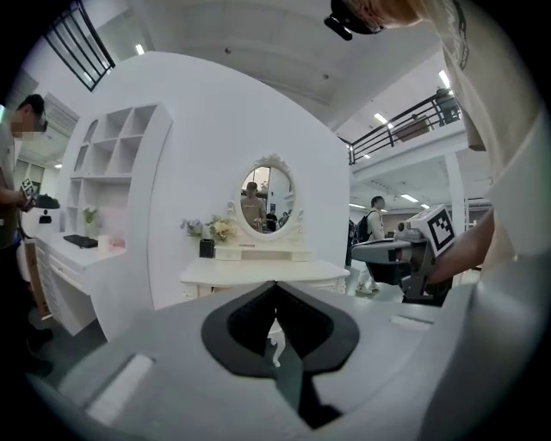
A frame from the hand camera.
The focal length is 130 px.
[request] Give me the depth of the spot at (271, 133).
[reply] Approximately 112.9 centimeters
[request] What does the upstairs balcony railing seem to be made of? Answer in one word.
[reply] Metal
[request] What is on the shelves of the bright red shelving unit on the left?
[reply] The shelving unit on the left is white, not red, and its upper cubbies look empty.
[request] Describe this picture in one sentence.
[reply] A gripper with black fingers points toward a white vanity table with an oval mirror and flowers, in a bright indoor space where several people are standing around.
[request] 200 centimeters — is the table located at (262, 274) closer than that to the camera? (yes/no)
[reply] Yes
